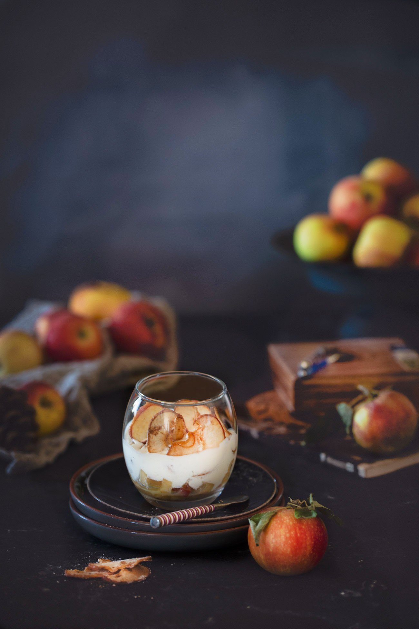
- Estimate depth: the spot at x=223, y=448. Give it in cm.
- The spot at x=223, y=448 sits 83.9 centimetres from the camera.
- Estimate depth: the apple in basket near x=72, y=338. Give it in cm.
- The apple in basket near x=72, y=338 sits 124.3 centimetres from the camera.
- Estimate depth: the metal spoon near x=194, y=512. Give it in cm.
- The metal spoon near x=194, y=512 sits 82.1 centimetres from the camera.
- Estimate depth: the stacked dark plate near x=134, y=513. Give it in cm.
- The stacked dark plate near x=134, y=513 sits 83.2 centimetres from the camera.
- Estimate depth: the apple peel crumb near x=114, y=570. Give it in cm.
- The apple peel crumb near x=114, y=570 sits 79.4 centimetres from the camera.
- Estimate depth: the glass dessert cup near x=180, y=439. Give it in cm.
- The glass dessert cup near x=180, y=439 sits 82.7 centimetres from the camera.
